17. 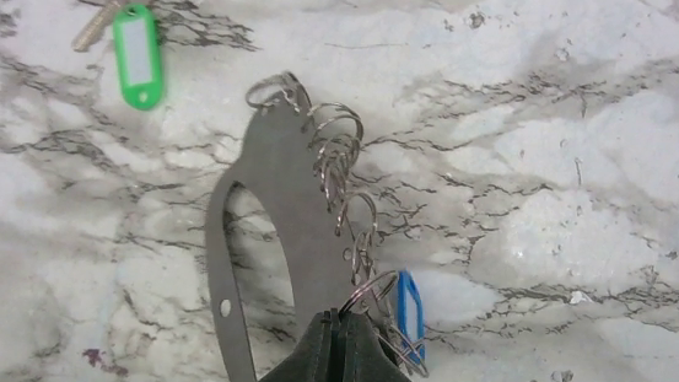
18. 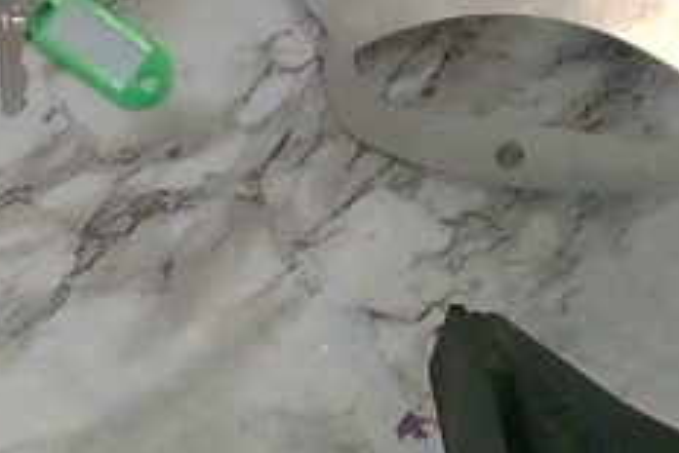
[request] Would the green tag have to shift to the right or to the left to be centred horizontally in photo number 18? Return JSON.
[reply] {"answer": "right"}
